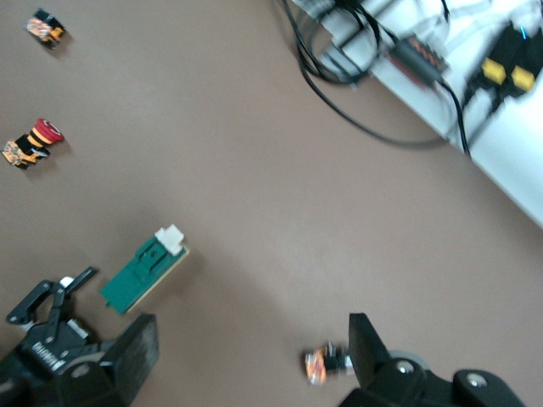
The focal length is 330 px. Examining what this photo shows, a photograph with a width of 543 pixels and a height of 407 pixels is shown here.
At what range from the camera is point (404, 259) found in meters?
0.478

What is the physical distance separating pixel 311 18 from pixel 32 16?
45.8 centimetres

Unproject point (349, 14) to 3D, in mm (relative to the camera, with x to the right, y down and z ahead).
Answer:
(126, -315, 539)

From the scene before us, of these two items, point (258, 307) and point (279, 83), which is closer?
point (258, 307)

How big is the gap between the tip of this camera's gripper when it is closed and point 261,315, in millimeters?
313

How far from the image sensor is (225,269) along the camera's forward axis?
1.550 ft

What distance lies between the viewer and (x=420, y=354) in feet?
1.498

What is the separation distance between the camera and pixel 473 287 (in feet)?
1.552

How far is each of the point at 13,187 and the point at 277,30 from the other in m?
0.477

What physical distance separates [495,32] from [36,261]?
0.796 meters

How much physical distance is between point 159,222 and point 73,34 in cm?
34.8

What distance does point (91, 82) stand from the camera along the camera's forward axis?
517 mm

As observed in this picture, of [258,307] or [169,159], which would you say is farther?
[169,159]

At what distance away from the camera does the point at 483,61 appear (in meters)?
0.506

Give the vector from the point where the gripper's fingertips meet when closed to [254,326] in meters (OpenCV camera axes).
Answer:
(-0.016, 0.110, 0.296)

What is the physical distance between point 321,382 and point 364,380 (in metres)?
0.372

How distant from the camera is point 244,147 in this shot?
19.80 inches

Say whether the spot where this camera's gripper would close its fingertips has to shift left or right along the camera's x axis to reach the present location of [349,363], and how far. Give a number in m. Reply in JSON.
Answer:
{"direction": "right", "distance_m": 0.109}

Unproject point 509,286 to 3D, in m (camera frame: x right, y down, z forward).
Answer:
(0.344, 0.119, 0.474)

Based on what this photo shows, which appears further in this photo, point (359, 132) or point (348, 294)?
point (359, 132)

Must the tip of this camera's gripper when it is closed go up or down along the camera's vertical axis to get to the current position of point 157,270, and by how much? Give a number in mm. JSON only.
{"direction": "down", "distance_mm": 26}

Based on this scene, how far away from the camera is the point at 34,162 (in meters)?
0.484

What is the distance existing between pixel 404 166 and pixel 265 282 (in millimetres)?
273

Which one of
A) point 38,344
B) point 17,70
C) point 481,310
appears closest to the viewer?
point 38,344

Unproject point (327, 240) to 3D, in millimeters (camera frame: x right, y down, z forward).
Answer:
(79, 52, 481)

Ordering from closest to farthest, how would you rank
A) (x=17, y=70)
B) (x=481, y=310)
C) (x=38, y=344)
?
(x=38, y=344) → (x=481, y=310) → (x=17, y=70)

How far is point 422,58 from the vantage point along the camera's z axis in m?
0.485
